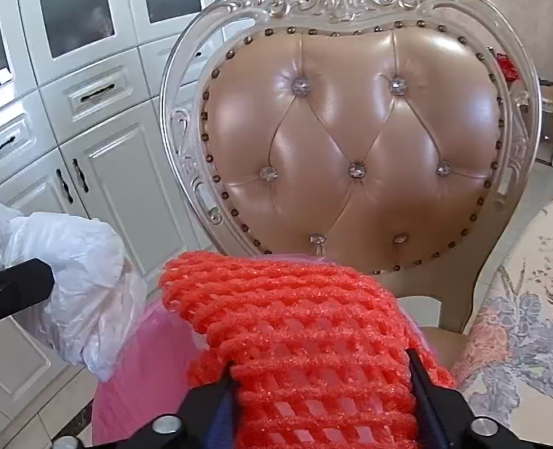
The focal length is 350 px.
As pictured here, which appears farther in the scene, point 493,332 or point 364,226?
point 364,226

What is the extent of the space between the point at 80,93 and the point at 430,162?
42.45 inches

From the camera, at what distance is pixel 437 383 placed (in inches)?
3.62

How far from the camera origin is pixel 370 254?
53.1 centimetres

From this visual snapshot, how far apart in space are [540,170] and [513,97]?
213.2cm

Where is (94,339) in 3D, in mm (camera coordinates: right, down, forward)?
(-86, 49, 142)

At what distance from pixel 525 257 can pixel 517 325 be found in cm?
9.6

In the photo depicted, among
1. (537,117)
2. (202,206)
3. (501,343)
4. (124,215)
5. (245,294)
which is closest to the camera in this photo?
(245,294)

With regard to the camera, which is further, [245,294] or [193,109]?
[193,109]

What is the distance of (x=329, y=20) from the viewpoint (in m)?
0.433

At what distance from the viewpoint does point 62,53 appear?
0.895 meters

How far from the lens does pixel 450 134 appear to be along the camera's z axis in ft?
1.372

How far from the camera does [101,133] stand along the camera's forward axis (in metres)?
1.086

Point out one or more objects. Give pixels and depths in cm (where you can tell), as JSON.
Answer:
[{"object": "ornate padded chair", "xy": [358, 134], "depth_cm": 43.7}, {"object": "orange foam net", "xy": [318, 352]}]

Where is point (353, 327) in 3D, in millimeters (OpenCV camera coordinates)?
(21, 29, 95)

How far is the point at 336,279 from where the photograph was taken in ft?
0.364

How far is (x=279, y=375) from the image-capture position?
0.086 meters

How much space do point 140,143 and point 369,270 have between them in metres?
0.997
